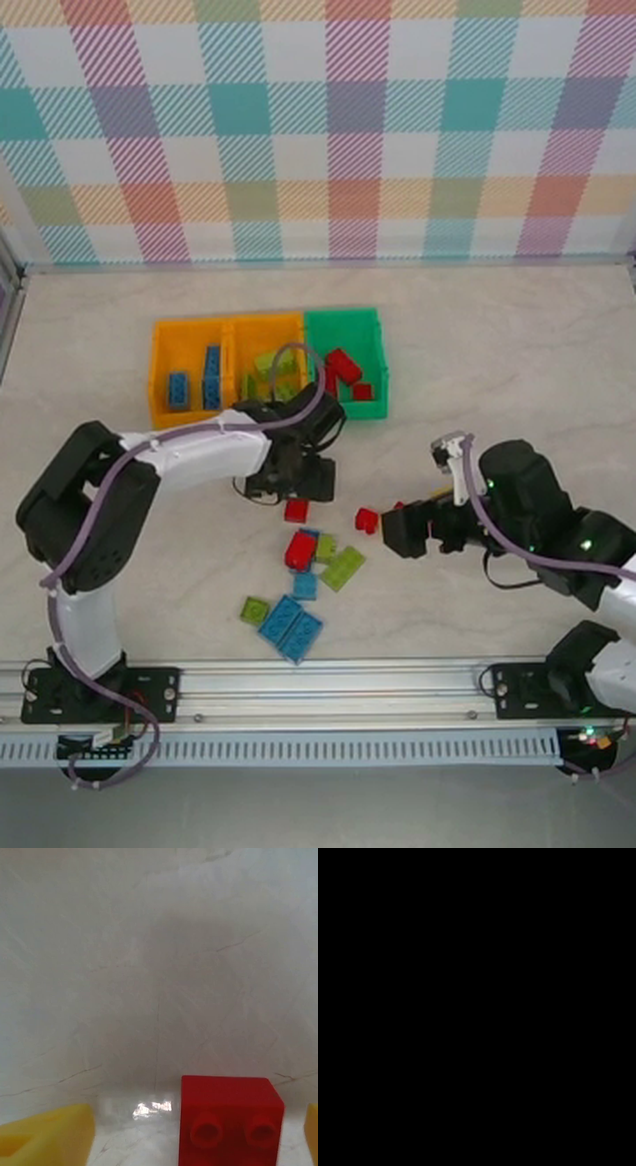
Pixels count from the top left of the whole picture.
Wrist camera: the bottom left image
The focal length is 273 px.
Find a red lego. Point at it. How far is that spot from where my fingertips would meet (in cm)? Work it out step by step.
Where the fingertips would meet: at (199, 1118), depth ~ 9.3 cm
Red lego: at (230, 1125), depth ~ 8.1 cm
Ahead = object depth - fingertip depth = 8.1 - 9.3 = -1.2 cm
Right of the fingertips ~ 0.9 cm
Down from the fingertips ~ -0.2 cm
Distance = sqrt(ahead**2 + right**2 + down**2) = sqrt((-1.2)**2 + 0.9**2 + (-0.2)**2) = 1.5 cm
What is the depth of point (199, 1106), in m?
0.08
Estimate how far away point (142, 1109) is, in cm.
10.0
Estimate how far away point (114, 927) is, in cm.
8.6
